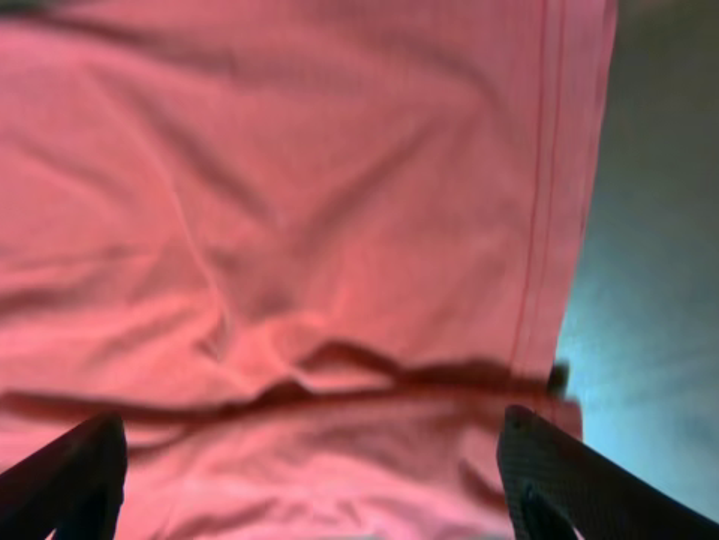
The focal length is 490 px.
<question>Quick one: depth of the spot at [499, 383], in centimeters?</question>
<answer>25.4 centimeters, roughly.</answer>
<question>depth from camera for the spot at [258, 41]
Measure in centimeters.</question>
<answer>It's about 19.2 centimeters away.</answer>
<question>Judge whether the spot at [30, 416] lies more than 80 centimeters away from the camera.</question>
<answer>Nope.</answer>
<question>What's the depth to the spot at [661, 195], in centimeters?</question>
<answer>Roughly 20.0 centimeters.</answer>
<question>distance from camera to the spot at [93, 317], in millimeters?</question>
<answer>Depth: 278 millimeters.</answer>
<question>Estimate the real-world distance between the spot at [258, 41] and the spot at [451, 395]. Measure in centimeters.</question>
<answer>Close to 19.3 centimeters.</answer>
